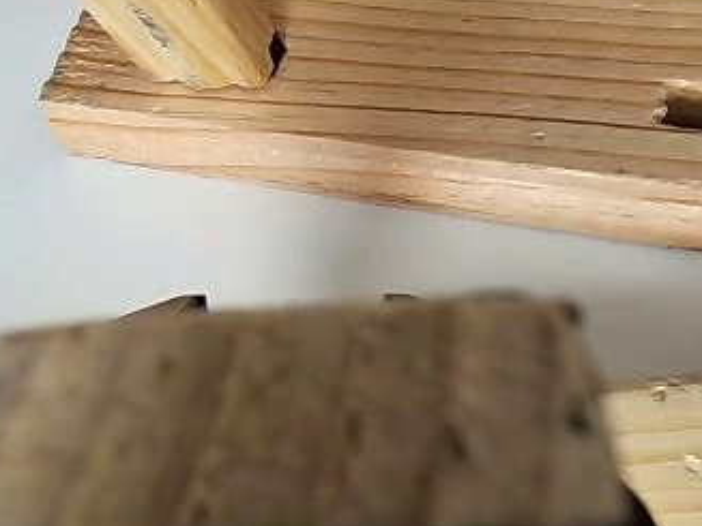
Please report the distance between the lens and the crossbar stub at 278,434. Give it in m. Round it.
0.05 metres.
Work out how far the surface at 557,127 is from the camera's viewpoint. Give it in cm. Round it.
16 centimetres.
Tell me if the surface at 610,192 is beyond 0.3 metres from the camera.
No.
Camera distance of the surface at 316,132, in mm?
159 millimetres.
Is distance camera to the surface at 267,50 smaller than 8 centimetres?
No.
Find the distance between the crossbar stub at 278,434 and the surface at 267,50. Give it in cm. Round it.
13 centimetres.
